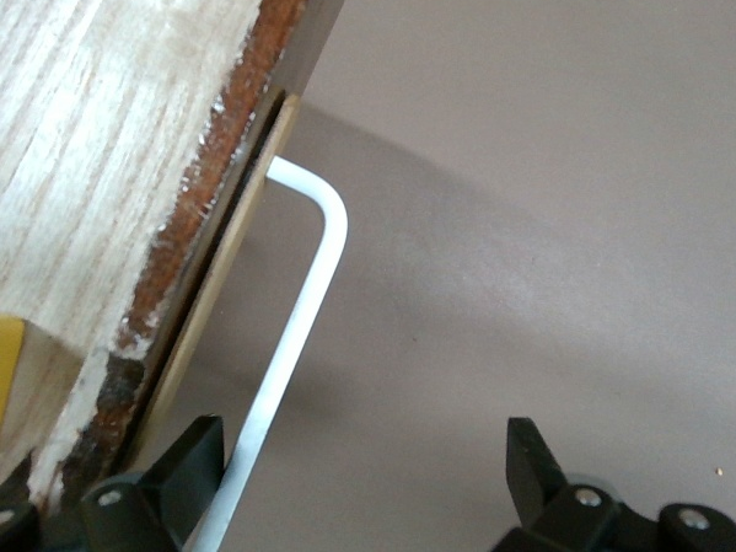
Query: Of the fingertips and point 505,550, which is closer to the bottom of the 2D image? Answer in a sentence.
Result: Point 505,550 is closer to the bottom edge than the fingertips.
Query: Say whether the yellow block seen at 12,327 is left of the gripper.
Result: yes
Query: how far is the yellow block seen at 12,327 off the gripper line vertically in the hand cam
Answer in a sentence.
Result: In gripper coordinates, the vertical delta from the gripper's pointing axis to the yellow block seen at 12,327 is 0.040 metres up.
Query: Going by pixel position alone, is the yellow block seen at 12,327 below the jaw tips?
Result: No.
